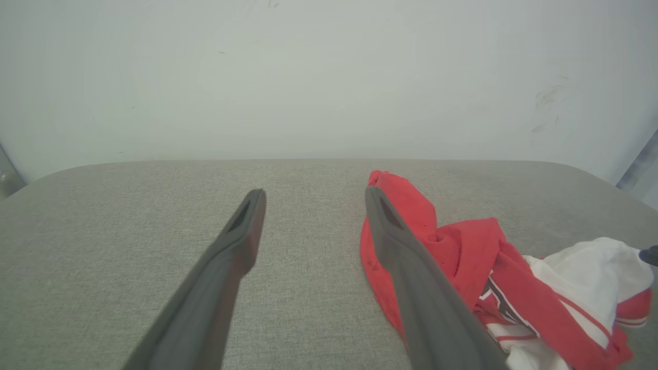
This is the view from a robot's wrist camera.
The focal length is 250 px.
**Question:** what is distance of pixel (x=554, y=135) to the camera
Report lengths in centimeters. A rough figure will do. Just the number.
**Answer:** 73

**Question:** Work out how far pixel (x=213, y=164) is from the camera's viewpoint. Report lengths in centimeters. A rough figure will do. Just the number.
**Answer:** 43

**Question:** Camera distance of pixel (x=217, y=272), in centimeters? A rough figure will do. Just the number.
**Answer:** 7

